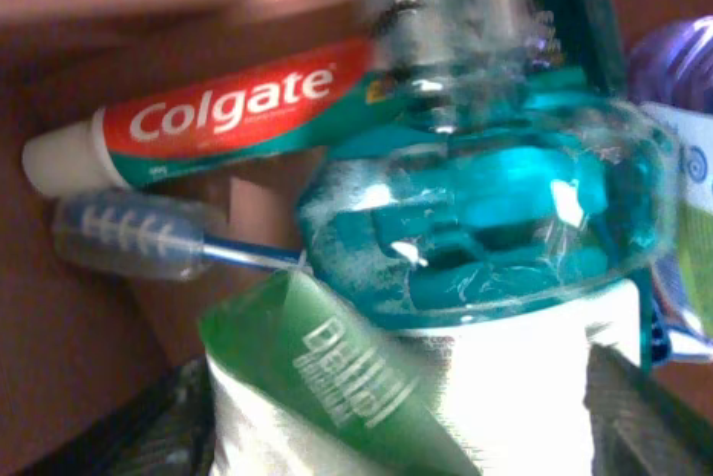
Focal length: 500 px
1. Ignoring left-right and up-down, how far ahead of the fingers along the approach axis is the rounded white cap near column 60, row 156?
1.4 in ahead.
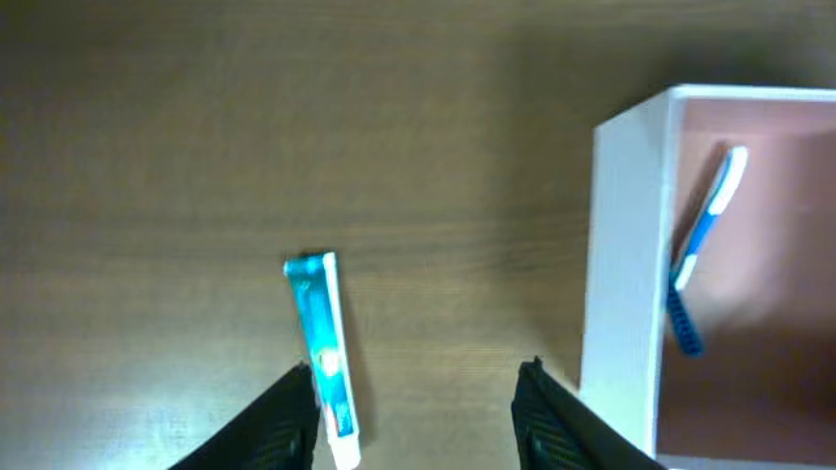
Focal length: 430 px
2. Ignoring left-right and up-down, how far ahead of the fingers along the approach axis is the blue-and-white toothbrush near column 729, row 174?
8.1 in ahead.
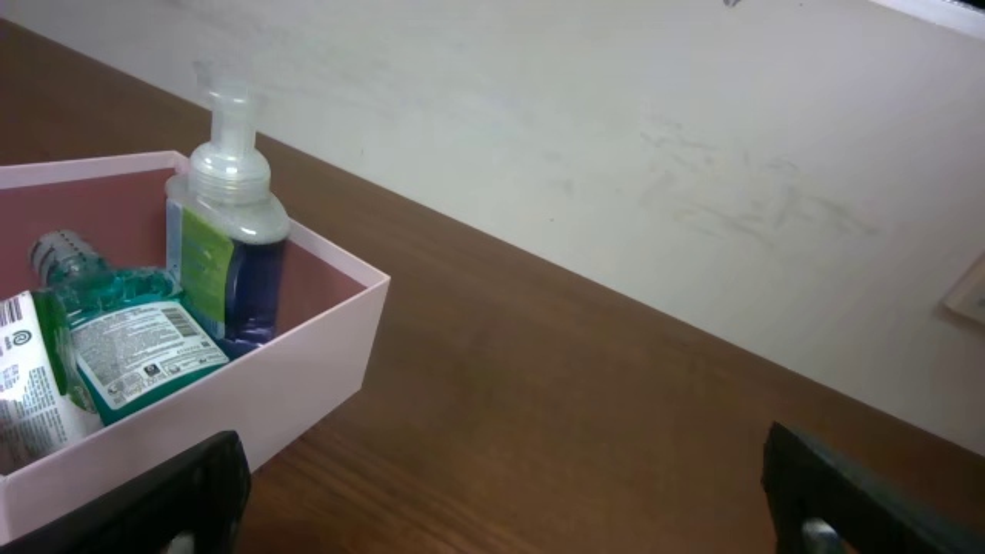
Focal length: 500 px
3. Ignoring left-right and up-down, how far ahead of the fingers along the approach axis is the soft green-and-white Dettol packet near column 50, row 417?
3.4 in ahead.
